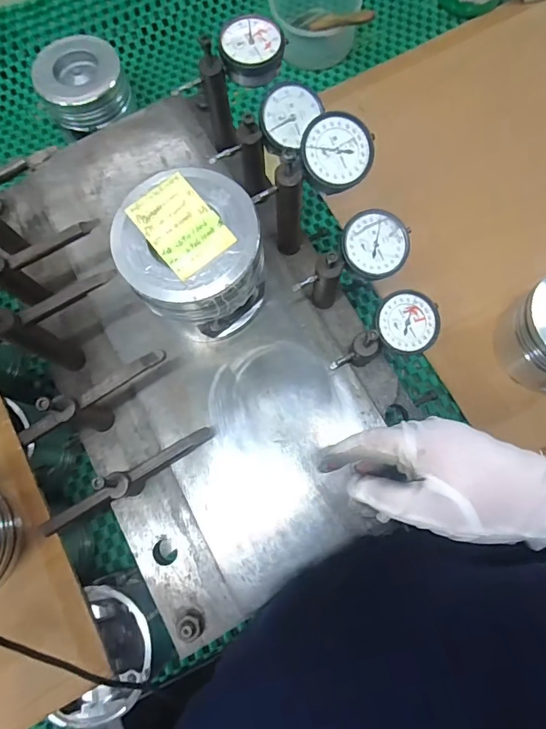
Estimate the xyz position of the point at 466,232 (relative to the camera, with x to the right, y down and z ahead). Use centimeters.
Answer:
(26.8, -18.3, 62.4)

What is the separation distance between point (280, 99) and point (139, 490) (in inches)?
14.06

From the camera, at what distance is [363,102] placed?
0.671 meters

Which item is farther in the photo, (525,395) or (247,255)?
(525,395)

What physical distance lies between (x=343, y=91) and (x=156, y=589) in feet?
2.291

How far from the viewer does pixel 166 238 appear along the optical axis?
0.339 metres

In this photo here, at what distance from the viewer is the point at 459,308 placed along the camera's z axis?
22.75 inches

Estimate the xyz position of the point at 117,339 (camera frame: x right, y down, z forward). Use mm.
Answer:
(-148, -23, 431)

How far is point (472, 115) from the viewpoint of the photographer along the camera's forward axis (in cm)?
66.3

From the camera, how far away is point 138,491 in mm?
401

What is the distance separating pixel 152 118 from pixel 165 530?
421 millimetres

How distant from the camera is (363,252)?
0.364 m

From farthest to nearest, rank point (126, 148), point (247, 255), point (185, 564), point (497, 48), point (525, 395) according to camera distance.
point (497, 48) → point (525, 395) → point (126, 148) → point (185, 564) → point (247, 255)

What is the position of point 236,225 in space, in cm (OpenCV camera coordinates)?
(-2.8, -10.4, 33.9)

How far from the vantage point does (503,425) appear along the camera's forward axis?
0.551m

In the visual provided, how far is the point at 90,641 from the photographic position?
0.406 m

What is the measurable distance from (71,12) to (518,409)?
0.856 m

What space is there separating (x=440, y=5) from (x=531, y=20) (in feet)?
0.463

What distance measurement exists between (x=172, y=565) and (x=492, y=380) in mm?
424

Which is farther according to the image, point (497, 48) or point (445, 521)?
point (497, 48)

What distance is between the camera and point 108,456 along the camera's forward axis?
0.410m

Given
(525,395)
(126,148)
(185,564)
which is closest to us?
(185,564)

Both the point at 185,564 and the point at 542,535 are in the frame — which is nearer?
the point at 542,535
